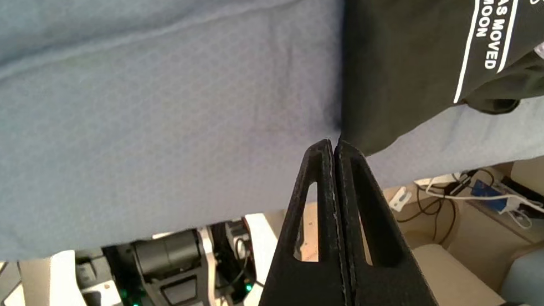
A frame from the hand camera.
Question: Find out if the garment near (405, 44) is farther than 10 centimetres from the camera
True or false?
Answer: true

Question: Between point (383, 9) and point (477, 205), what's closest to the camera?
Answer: point (383, 9)

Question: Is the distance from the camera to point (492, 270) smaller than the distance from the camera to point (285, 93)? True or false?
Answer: false

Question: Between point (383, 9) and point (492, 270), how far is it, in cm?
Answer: 127.8 centimetres

